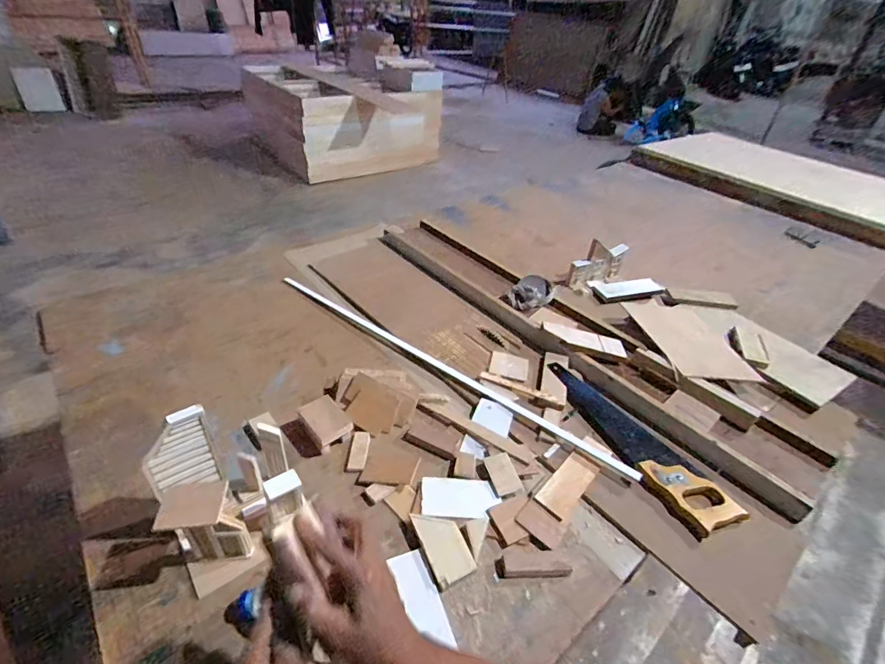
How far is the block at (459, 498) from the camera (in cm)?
69.2
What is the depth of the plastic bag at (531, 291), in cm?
114.1
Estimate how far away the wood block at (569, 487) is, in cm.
72.5
